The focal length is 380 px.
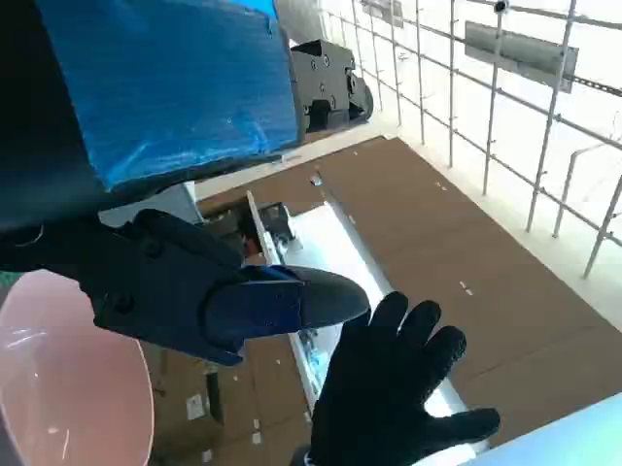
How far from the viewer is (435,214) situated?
9.265ft

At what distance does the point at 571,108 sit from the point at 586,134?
199 mm

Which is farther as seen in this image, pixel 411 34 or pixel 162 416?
pixel 411 34

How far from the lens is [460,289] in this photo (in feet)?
7.577

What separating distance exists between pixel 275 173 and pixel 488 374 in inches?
98.28

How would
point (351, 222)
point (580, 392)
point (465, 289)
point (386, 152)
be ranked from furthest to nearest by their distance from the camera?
point (386, 152)
point (351, 222)
point (465, 289)
point (580, 392)

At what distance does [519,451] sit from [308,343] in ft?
5.414

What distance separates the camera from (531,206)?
295.0cm

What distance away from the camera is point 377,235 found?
278.6 cm

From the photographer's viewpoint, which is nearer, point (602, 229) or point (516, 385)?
point (516, 385)

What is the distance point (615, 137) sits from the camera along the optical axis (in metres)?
2.292

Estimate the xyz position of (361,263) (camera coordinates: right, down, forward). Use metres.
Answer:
(0.396, 0.219, 2.965)

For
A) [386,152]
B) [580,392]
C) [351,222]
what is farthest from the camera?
[386,152]

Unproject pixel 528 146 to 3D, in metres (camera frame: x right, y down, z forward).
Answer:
(1.670, -0.684, 2.895)

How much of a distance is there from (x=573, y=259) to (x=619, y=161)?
673 millimetres

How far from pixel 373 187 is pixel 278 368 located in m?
1.691

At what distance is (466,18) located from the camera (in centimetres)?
302.9

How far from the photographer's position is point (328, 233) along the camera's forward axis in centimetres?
327.3

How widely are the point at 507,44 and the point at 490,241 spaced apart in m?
1.452

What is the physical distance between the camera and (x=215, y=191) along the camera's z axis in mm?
3809

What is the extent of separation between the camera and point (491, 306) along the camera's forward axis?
218.5 centimetres

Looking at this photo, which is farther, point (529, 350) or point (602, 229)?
point (602, 229)

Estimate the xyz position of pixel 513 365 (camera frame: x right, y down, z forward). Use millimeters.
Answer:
(1034, 662, 1920)
